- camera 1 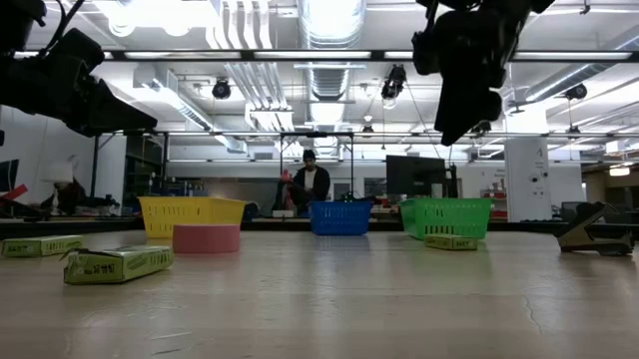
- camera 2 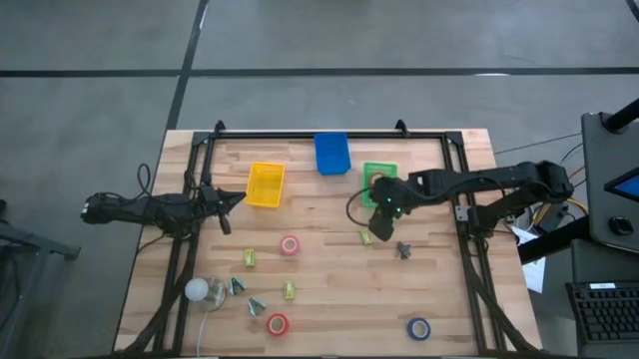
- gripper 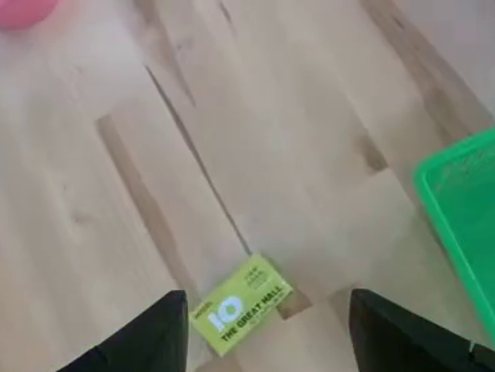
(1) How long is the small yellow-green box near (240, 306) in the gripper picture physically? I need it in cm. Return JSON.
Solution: {"value_cm": 5.2}
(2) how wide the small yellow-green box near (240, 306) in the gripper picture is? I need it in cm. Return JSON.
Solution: {"value_cm": 2.9}
